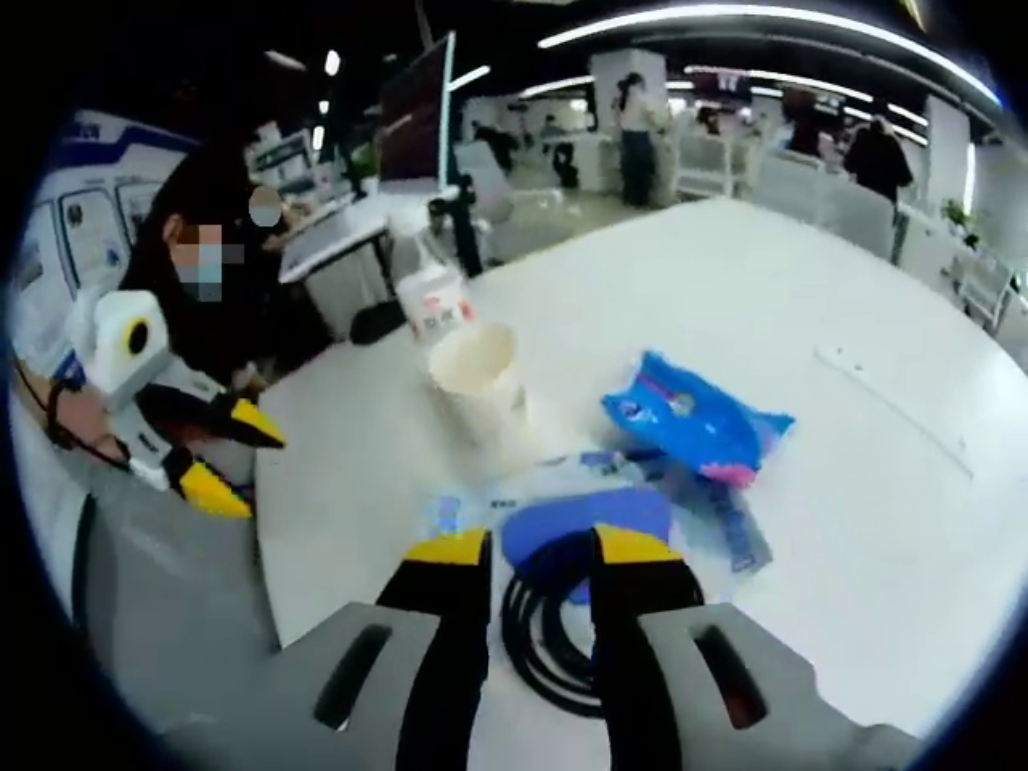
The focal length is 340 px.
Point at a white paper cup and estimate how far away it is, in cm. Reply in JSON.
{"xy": [487, 360], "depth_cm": 26.1}
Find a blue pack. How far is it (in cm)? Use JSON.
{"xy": [672, 410], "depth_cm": 23.1}
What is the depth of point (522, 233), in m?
1.690
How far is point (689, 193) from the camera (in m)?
2.237
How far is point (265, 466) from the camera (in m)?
0.282
